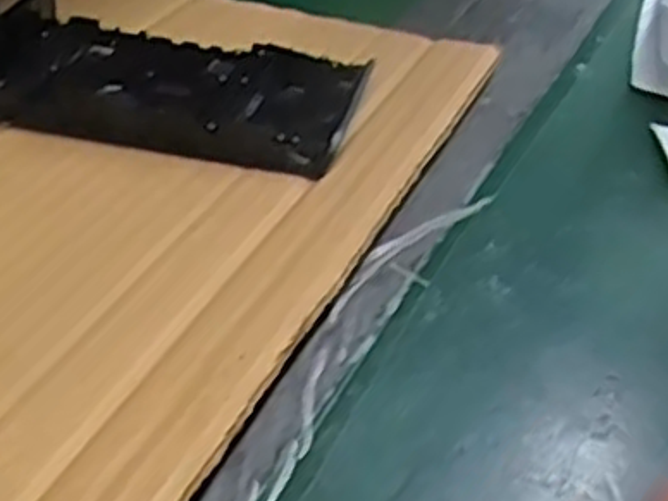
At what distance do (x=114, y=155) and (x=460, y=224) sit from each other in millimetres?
125

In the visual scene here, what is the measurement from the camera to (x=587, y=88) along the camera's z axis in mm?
466

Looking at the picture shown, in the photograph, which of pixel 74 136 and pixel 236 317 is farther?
pixel 74 136

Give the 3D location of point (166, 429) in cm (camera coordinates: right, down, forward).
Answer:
(-4.1, 4.4, 25.7)

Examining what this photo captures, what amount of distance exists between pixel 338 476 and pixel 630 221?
6.59 inches

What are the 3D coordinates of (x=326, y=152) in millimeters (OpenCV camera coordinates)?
(-3, -34, 359)

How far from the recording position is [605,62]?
48.6 cm

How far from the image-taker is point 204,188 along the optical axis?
0.354 m

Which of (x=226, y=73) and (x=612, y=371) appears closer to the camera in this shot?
(x=612, y=371)

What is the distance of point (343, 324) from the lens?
12.41 inches

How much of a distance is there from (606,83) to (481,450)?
240 millimetres

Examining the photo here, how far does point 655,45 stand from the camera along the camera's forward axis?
48.3 cm

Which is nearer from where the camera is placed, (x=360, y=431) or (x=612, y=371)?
(x=360, y=431)

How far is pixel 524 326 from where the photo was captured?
0.332 metres

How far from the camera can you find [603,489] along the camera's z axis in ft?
0.908

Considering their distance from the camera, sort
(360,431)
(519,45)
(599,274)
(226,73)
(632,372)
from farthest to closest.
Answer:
(519,45) → (226,73) → (599,274) → (632,372) → (360,431)

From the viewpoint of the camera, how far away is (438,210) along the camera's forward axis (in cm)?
36.8

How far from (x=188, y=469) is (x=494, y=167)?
19.8 centimetres

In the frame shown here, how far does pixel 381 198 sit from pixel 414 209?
22 millimetres

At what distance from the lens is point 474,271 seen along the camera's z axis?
0.347 meters

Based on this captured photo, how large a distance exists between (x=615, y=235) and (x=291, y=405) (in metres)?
0.147

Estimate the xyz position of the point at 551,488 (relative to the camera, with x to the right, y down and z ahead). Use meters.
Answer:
(0.057, 0.062, 0.277)

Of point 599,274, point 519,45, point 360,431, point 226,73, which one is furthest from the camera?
point 519,45
